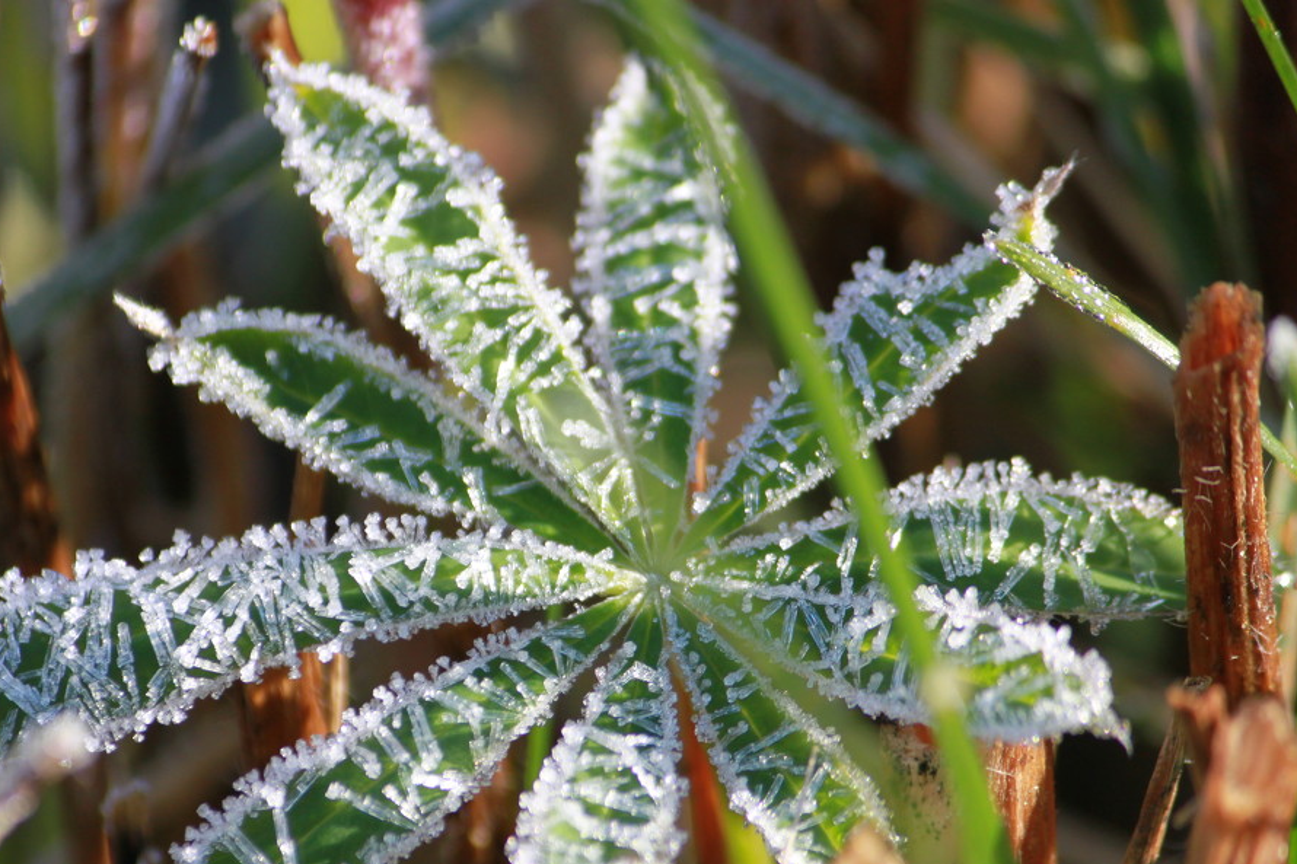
Operator: I want to know how far the green leaflet @ <191, 633> is from the dry brown stalk @ <1226, 493>. Give it in mm. Format: JSON
Robot: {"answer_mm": 57}
Operator: How far is the surface at <477, 220> to the surface at <528, 485>? Give it in mm. Format: JSON
Robot: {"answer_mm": 16}
Operator: depth of the dry brown stalk @ <1226, 493>
Give it in mm. Format: JSON
Robot: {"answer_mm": 113}
Operator: distance camera the green leaflet @ <191, 633>
Give it in mm. Format: JSON
Robot: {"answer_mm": 114}
Operator: Any idea how far the surface at <758, 477> is from the surface at <1214, 536>? Give it in mm. Format: JSON
Robot: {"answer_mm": 26}
